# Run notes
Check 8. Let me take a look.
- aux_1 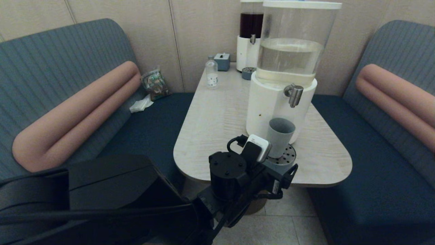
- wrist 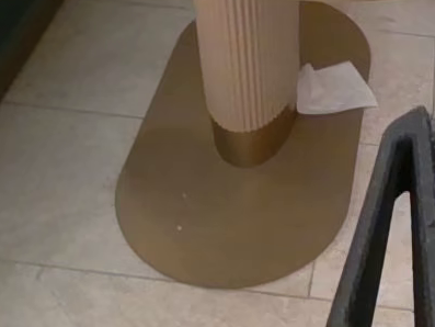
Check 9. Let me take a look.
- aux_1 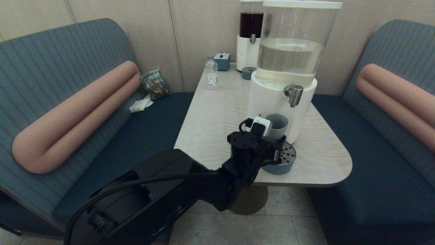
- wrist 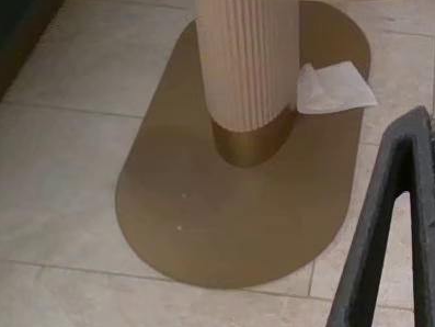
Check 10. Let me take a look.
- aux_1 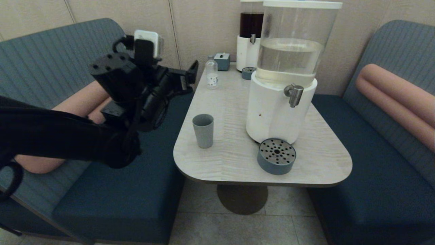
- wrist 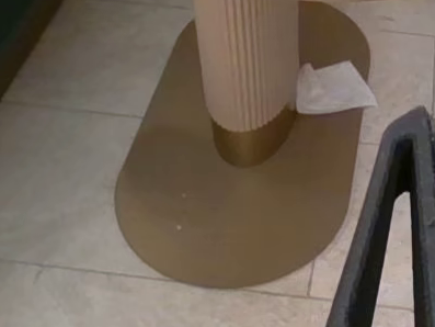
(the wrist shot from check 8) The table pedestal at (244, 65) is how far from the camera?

1.04 m

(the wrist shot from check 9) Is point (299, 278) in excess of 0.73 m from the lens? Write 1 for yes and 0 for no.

1

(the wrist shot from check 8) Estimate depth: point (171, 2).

1.50 m

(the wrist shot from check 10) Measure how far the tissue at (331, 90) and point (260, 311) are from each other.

0.45 m

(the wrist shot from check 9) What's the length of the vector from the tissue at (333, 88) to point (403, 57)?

0.18 m

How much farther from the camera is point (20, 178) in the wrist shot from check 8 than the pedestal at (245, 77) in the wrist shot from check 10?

0.17 m

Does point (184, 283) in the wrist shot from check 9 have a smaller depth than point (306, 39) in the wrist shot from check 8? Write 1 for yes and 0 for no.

1

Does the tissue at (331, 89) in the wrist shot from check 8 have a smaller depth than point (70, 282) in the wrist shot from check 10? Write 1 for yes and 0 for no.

0

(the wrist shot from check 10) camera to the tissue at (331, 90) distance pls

1.28 m

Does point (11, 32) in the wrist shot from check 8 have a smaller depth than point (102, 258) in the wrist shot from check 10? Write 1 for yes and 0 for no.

0

